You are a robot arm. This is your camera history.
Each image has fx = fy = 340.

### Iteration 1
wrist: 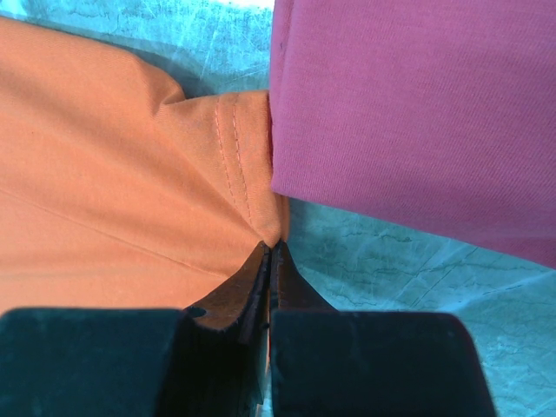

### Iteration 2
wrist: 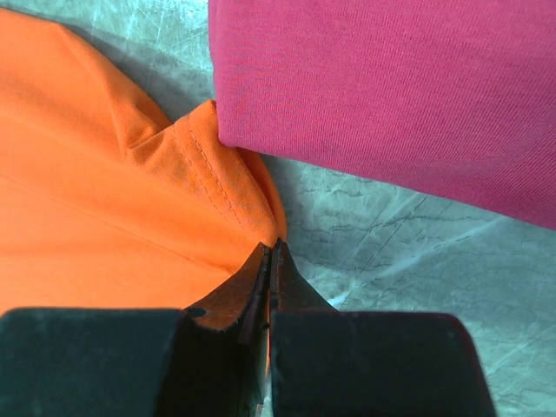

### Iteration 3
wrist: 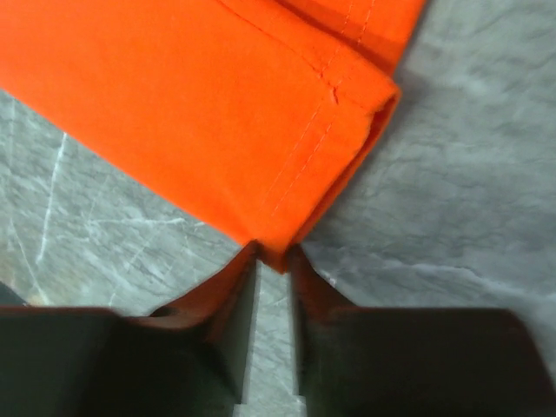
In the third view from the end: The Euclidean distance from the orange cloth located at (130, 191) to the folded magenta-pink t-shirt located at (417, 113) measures 13.5 cm.
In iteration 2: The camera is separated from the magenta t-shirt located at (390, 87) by 8.6 cm.
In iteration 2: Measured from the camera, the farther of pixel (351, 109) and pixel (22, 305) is pixel (22, 305).
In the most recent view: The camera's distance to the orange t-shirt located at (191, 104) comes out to 13.1 cm.
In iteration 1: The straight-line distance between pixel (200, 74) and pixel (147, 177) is 5.1 cm.
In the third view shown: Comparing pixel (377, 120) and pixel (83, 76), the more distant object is pixel (83, 76).
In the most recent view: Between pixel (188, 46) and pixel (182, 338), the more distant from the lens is pixel (188, 46).
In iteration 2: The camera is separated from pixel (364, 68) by 8.6 cm.
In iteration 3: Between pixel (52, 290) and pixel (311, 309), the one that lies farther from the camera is pixel (52, 290).
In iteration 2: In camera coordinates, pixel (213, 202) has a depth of 12.9 cm.
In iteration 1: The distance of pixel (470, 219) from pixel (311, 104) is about 5.4 cm.
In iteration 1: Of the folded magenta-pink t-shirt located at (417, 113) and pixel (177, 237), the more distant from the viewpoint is pixel (177, 237).
